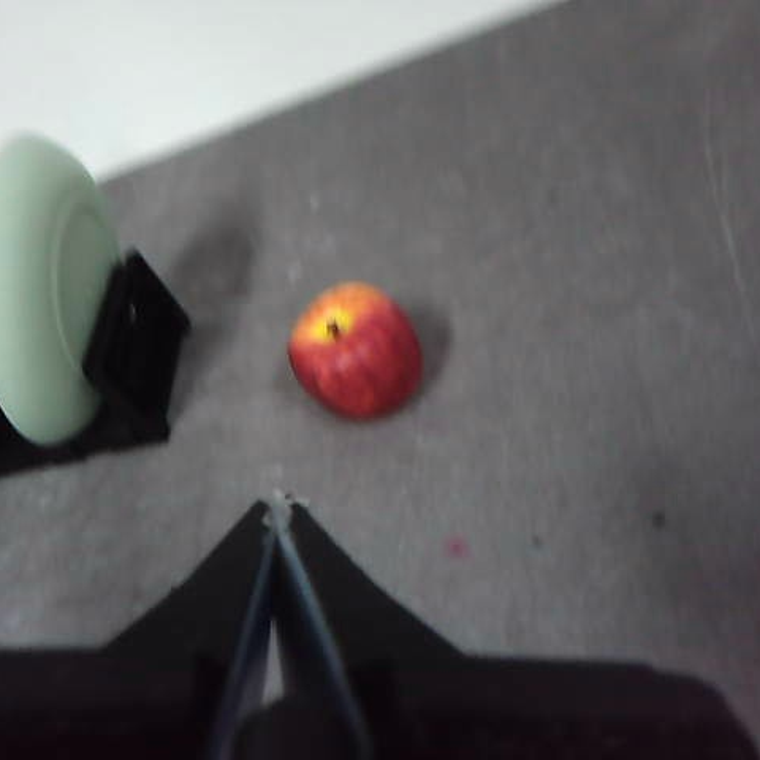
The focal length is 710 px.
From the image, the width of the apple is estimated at 7.7 cm.
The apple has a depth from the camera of 37.5 cm.
